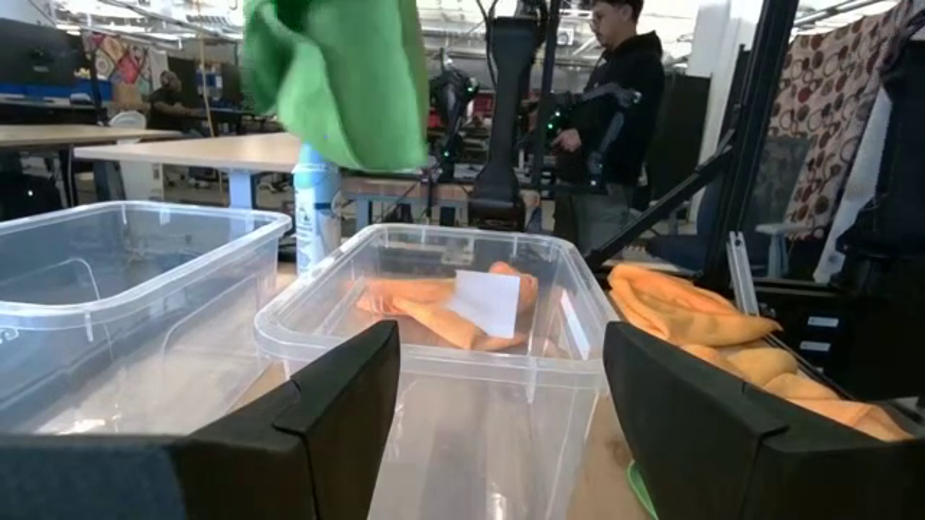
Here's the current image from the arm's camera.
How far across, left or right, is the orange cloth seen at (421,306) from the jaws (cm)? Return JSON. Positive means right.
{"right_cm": -5.1}
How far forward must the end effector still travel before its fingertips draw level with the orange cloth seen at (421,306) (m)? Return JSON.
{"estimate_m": 0.284}
